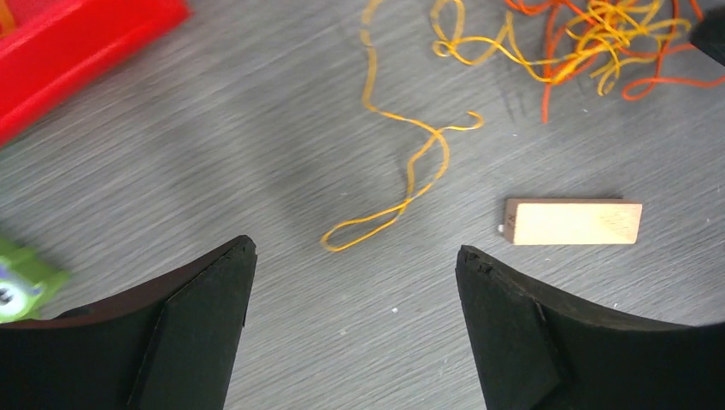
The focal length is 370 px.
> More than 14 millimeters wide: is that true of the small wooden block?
yes
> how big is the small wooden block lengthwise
77 millimeters
